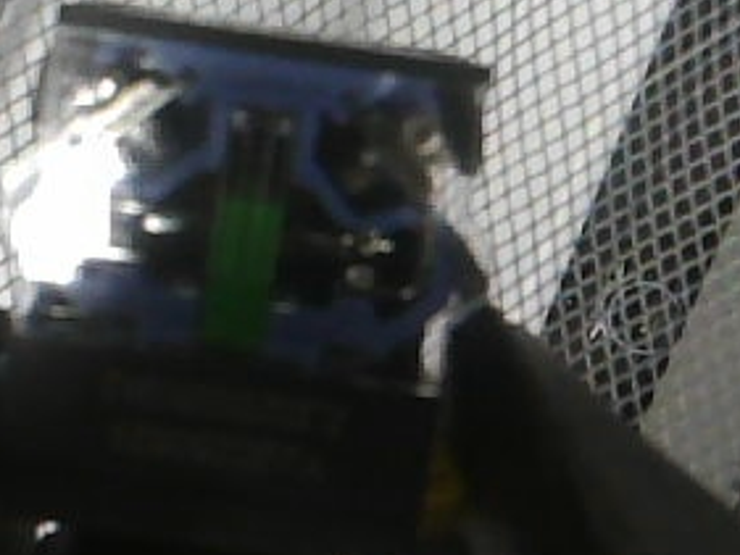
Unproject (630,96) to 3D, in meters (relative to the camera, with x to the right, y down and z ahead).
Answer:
(0.057, -0.040, 0.286)

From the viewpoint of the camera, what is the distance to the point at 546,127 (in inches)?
11.17

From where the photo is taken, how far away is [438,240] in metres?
0.108

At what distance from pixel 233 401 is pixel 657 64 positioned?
7.95 inches

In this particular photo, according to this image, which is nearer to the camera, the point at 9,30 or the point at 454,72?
the point at 454,72

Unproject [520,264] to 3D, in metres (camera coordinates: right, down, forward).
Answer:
(0.032, -0.003, 0.287)

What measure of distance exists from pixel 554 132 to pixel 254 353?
7.41 inches

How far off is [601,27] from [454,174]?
18.5 centimetres

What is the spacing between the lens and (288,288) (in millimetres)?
107

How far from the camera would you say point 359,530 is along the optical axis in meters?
0.107

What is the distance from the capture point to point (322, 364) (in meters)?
0.107

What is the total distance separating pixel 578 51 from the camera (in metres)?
0.283

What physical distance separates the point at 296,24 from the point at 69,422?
17.9 centimetres

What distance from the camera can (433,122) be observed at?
10.8cm

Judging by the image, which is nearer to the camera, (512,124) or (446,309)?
(446,309)

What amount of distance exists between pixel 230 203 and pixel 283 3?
174 millimetres

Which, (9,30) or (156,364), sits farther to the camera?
(9,30)

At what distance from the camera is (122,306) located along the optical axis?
0.108m

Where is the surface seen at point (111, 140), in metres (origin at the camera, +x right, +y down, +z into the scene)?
(-0.022, -0.011, 0.108)

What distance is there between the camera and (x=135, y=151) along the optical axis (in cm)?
10.7

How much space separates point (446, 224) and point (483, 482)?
2.2 centimetres
